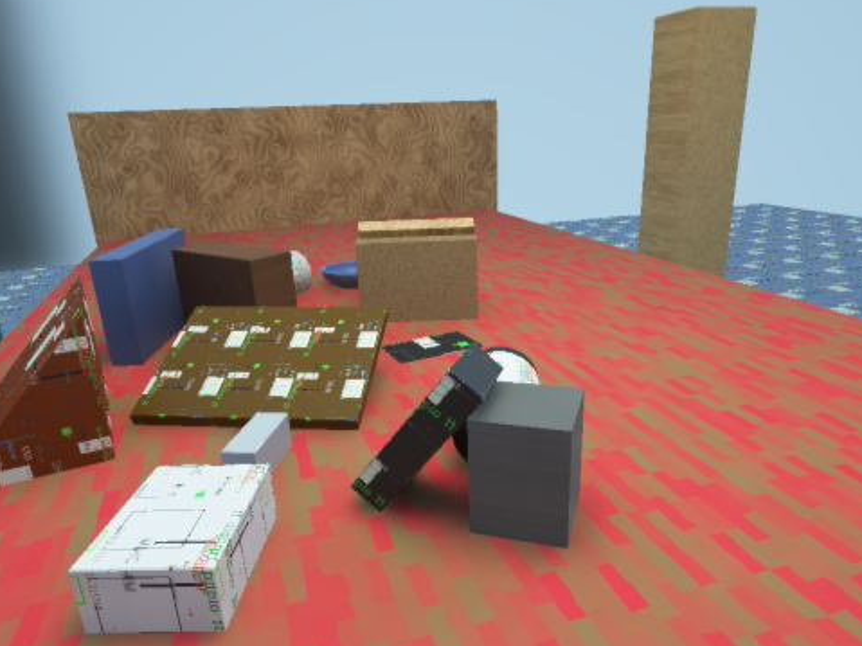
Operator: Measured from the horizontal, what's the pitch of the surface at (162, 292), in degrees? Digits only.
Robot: 90
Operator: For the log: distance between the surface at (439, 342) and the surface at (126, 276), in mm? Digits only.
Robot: 289
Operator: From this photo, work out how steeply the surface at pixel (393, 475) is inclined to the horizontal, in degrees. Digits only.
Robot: 90
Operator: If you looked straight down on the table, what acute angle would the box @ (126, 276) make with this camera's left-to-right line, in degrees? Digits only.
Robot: 87
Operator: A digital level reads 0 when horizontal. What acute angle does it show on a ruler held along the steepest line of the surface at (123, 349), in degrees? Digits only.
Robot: 90
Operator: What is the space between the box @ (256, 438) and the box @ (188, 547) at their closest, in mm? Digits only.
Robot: 28
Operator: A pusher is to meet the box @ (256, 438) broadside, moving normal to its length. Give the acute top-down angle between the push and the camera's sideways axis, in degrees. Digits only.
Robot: 9
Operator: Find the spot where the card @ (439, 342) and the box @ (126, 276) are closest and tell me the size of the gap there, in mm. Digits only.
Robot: 219
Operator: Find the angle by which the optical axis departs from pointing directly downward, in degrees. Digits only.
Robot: 73
